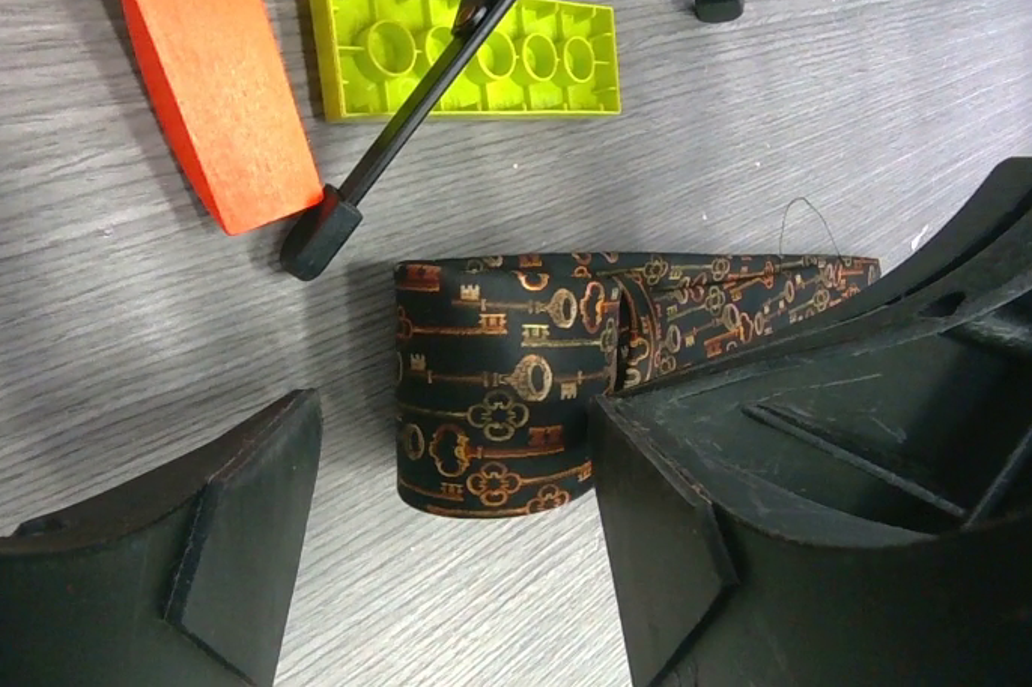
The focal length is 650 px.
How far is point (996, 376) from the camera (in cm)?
14.1
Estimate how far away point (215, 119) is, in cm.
12.9
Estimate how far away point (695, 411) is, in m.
0.161
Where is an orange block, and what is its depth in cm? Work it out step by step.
Location: (199, 26)
Endpoints: (153, 107), (283, 66)
Apparent span = √((283 − 153)² + (107 − 66)²) = 136 px
True span ≈ 2.7 cm
Distance from the camera = focal length × true span ÷ apparent span = 650 × 2.7 ÷ 136 = 12.9 cm
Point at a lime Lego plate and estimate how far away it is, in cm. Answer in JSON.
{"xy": [540, 74], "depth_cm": 18.6}
